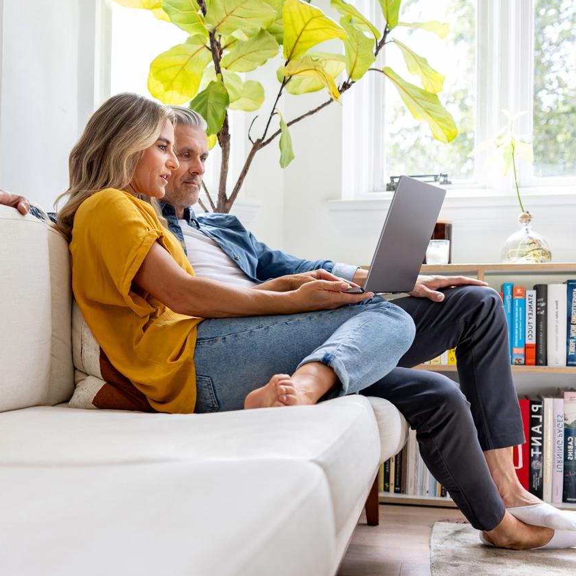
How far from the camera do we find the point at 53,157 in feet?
6.22

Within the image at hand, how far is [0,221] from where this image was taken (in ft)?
3.96

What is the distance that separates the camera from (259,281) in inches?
75.7

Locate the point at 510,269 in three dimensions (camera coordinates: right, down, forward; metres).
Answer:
(0.74, -0.06, 2.27)

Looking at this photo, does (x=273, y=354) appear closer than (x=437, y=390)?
Yes

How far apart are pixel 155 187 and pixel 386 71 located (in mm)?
1004

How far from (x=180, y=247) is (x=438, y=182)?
1.63 metres

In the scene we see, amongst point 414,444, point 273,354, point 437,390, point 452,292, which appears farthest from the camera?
point 414,444

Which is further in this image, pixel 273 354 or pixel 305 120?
pixel 305 120

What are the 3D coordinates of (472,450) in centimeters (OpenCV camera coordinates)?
(40, 36, 150)

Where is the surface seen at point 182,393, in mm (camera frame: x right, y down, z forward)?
(-192, 192, 1248)

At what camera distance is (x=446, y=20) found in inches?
116

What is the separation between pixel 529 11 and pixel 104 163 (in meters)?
2.07

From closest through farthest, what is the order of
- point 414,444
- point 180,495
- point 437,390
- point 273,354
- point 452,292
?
1. point 180,495
2. point 273,354
3. point 437,390
4. point 452,292
5. point 414,444

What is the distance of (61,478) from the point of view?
25.7 inches

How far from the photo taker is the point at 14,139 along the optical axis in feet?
5.57

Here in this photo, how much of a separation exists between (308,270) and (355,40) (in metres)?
0.70

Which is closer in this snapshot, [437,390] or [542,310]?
[437,390]

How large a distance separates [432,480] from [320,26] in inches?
57.0

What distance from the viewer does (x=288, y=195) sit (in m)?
2.92

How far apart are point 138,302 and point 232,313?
18 cm

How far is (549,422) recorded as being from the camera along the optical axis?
2.21 meters

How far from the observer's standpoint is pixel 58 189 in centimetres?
194
